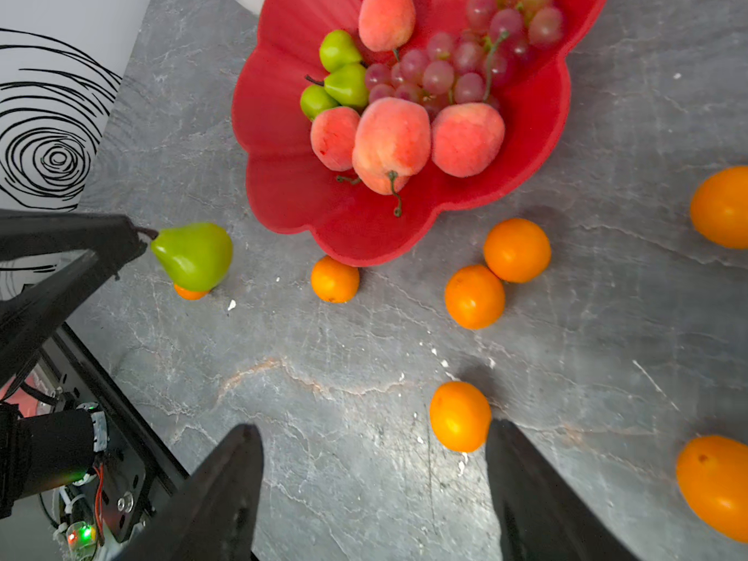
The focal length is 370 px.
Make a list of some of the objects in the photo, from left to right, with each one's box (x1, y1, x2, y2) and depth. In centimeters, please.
orange fruit: [310, 256, 360, 303], 24.2 cm
peach: [310, 106, 359, 172], 25.2 cm
peach: [352, 98, 431, 195], 18.6 cm
orange fruit: [429, 381, 491, 453], 18.4 cm
peach: [432, 102, 505, 178], 18.9 cm
orange fruit: [445, 265, 505, 330], 19.2 cm
orange fruit: [484, 218, 552, 283], 18.7 cm

